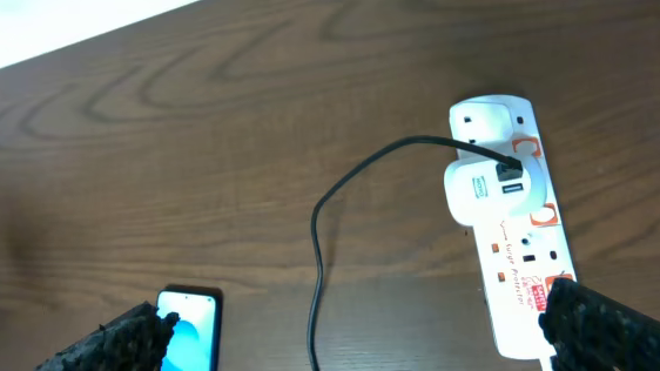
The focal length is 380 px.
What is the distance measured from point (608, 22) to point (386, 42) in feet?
0.63

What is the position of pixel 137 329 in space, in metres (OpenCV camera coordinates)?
(-0.041, 0.031, 0.083)

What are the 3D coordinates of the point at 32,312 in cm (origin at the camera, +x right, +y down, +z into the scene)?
(-35.9, 15.4, 46.4)

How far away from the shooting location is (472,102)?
0.32 m

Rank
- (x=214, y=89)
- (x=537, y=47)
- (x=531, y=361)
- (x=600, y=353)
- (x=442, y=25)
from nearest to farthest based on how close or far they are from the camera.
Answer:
(x=600, y=353)
(x=531, y=361)
(x=537, y=47)
(x=442, y=25)
(x=214, y=89)

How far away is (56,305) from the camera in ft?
1.49

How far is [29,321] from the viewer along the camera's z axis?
1.520 ft

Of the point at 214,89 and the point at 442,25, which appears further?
the point at 214,89

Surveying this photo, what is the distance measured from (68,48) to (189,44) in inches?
7.88

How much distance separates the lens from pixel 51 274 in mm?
466

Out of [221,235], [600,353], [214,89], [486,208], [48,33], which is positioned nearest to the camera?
[600,353]

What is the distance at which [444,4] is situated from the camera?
36.9 cm

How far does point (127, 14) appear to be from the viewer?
48.1cm

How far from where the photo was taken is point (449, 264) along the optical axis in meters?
0.33

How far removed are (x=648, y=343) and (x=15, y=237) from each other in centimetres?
63.1

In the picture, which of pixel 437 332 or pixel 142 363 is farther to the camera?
pixel 437 332

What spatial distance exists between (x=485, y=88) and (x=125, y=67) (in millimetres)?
431

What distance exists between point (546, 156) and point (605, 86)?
7.6 cm

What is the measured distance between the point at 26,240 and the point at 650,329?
0.61 m

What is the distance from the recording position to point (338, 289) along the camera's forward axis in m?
0.35

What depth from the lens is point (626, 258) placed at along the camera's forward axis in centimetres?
28.6

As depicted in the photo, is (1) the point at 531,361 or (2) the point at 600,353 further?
(1) the point at 531,361

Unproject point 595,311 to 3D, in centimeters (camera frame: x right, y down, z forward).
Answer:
(5.3, 2.5, 7.4)
